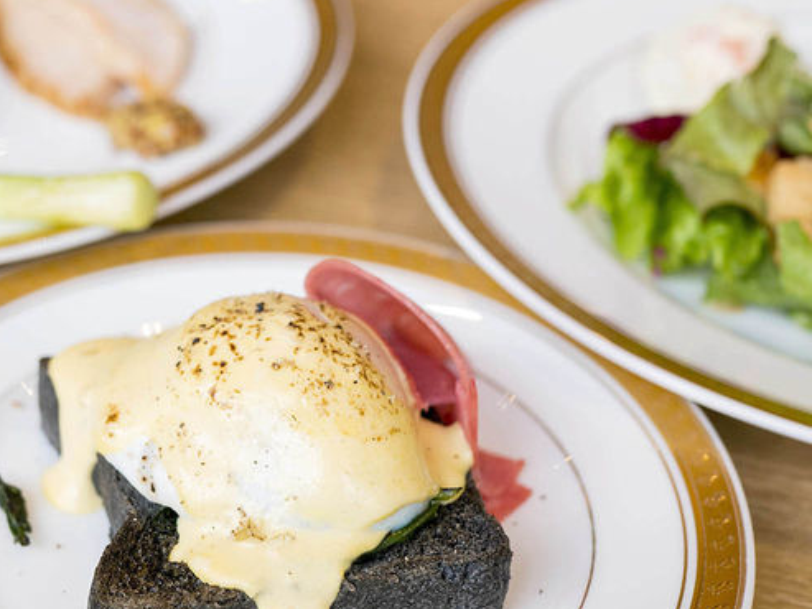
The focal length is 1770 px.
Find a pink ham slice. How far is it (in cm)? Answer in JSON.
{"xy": [424, 367], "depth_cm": 42.7}
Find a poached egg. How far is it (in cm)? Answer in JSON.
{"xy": [257, 445], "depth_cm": 39.5}
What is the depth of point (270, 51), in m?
0.600
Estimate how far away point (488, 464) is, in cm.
43.2
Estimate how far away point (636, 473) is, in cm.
42.8
